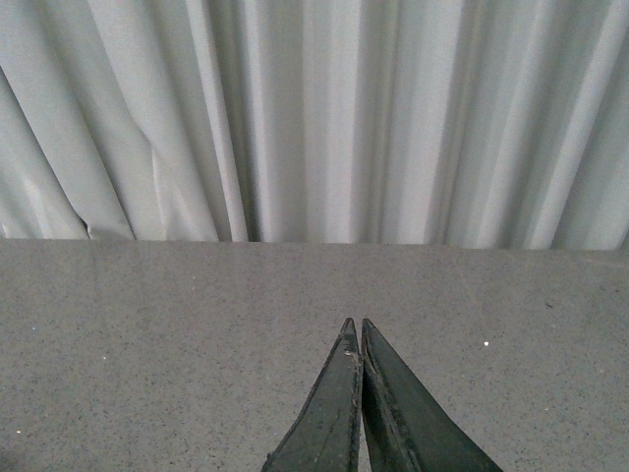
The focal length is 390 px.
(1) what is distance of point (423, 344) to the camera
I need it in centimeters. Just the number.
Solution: 48.1
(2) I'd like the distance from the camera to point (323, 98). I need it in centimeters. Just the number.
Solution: 59.9
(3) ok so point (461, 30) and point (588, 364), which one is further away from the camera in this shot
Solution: point (461, 30)
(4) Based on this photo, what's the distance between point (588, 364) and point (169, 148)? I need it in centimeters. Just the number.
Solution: 63.0
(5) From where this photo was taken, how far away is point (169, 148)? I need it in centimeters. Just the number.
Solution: 60.2
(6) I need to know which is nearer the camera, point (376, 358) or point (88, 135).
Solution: point (376, 358)
